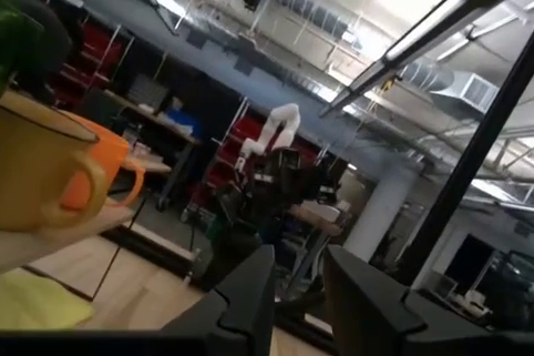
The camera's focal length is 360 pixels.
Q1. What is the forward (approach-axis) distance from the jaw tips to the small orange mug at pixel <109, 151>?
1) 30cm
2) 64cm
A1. 1

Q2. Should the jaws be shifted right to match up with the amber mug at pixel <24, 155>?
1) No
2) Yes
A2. 1

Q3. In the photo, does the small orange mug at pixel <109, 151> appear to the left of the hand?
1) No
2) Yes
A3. 2

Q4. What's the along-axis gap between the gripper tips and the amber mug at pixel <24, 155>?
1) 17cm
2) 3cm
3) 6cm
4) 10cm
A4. 1

